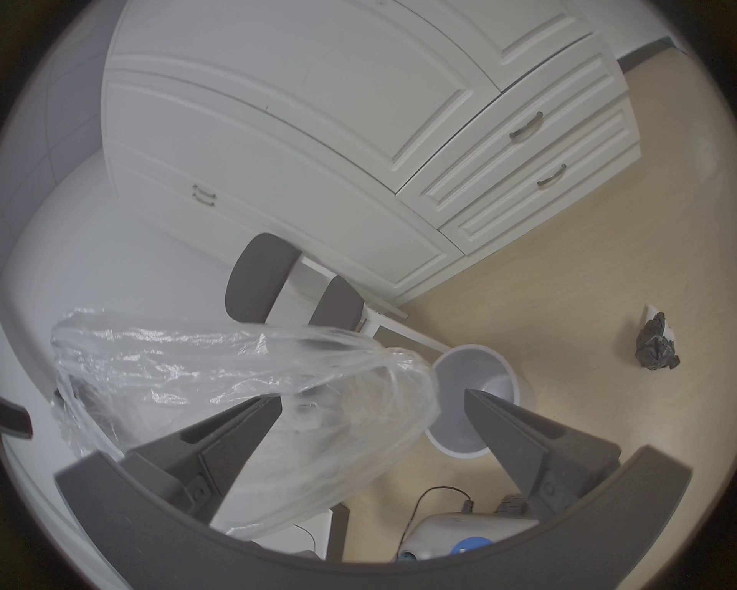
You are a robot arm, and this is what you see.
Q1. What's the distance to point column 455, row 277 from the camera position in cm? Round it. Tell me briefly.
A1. 82 centimeters from the camera.

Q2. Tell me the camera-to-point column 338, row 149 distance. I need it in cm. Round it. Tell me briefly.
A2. Depth: 46 centimeters.

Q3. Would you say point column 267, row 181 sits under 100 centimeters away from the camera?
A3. yes

